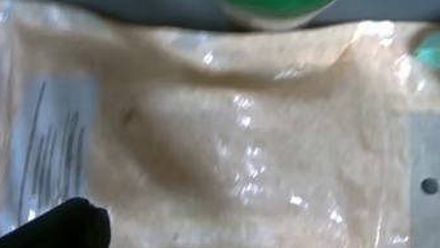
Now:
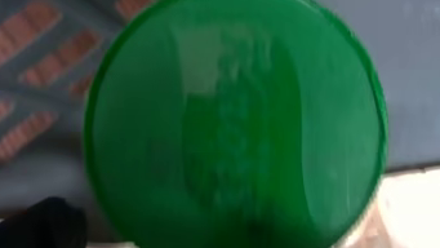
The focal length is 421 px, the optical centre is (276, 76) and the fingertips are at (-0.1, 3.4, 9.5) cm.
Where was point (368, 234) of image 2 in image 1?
[343, 58]
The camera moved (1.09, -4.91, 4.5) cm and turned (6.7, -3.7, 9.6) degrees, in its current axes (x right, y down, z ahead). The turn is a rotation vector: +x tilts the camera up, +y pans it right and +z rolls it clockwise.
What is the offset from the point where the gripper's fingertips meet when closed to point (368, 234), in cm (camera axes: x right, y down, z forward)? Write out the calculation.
Match in image 1: (343, 58)
Lens distortion: small
Corrected for the turn = (343, 58) rotated by (-6.7, 3.7, -9.6) degrees = (371, 94)
Parallax in y = 94 − 234 = -140 px
Pixels from centre = 94 − 76 = 18 px
Depth = (focal length × move down − pixels from centre × move ahead) / parallax = (421 × (-4.91) − 18 × 4.5) / (-140) = (-2067.11 − 81) / (-140) = -2148.11 / (-140) = 15.3 cm
Right of the camera = (x − centre x) × depth / focal length = (368 − 276) × 15.3 / 421 = 3.3 cm
Down from the camera = (y − centre y) × depth / focal length = (234 − 76) × 15.3 / 421 = 5.7 cm
From the fingertips = (right, down, depth) − fingertips = (3.3, 5.7, 15.3) − (-0.1, 3.4, 9.5) = (3.4, 2.3, 5.8) cm
Between the fingers? no
